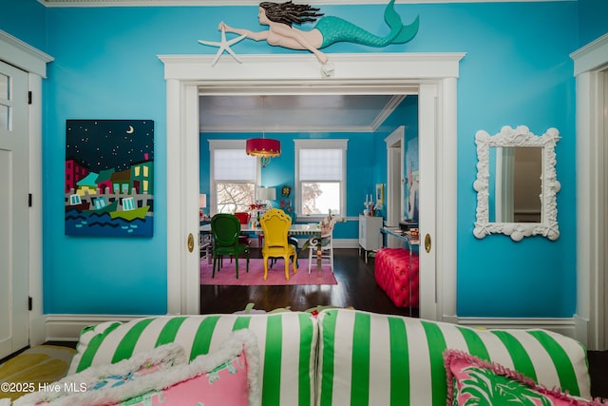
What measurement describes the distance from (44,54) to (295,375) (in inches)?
116

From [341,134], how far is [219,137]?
293cm

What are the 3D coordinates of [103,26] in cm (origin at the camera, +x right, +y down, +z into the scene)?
(-159, -140, 237)

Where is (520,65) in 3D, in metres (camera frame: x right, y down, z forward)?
(1.67, -1.06, 2.31)

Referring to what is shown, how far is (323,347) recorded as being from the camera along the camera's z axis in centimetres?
101

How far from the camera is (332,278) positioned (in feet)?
14.8

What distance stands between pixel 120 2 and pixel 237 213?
425 centimetres

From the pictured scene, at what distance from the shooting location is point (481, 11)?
2.31 m

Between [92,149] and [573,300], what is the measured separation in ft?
13.1

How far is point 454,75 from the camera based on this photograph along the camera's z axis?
90.0 inches

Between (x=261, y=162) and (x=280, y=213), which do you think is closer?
(x=280, y=213)

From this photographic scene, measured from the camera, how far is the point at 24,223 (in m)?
2.35

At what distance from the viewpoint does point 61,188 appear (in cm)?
243

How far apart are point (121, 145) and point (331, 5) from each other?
6.48 ft

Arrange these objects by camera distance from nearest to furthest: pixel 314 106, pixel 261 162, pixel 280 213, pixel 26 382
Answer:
pixel 26 382 < pixel 280 213 < pixel 314 106 < pixel 261 162

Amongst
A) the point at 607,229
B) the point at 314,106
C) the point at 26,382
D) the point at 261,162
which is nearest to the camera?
the point at 26,382

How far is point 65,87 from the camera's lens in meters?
2.41

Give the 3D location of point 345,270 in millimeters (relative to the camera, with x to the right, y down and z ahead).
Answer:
(696, 1136, 5043)

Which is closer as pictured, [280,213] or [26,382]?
[26,382]

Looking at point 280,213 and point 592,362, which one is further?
point 280,213

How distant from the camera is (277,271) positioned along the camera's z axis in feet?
16.1

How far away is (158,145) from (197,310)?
136cm

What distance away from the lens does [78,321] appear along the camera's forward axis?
2441 mm
